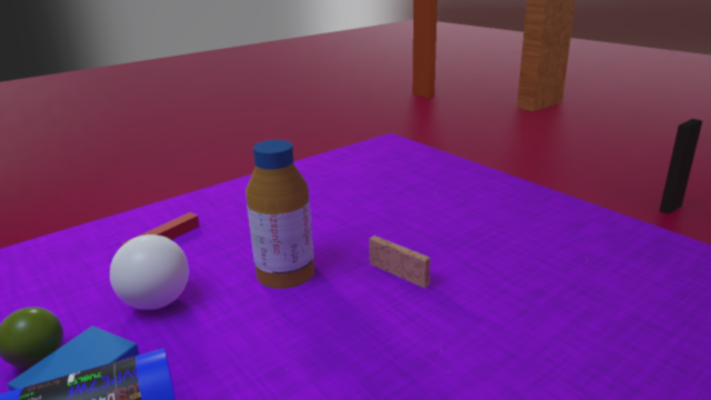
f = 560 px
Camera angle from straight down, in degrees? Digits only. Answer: 65
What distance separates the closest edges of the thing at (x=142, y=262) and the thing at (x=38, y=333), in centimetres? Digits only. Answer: 4.1
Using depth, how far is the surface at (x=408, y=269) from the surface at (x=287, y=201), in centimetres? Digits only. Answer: 11.3
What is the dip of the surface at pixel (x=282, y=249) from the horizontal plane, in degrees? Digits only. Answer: 90
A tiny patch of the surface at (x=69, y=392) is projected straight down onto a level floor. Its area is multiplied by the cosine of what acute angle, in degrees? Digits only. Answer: 9
